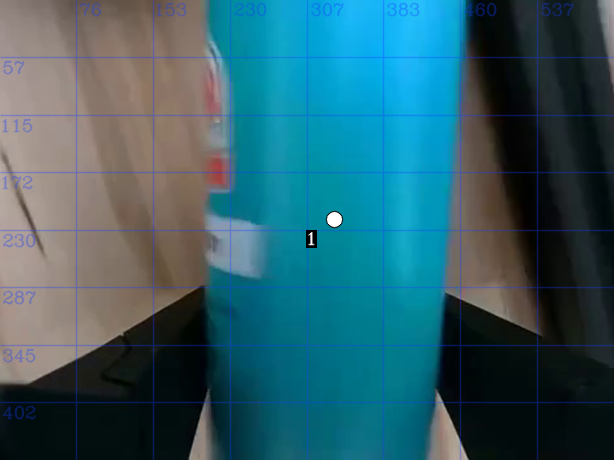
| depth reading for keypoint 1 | 67 millimetres |
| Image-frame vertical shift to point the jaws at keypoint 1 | up |
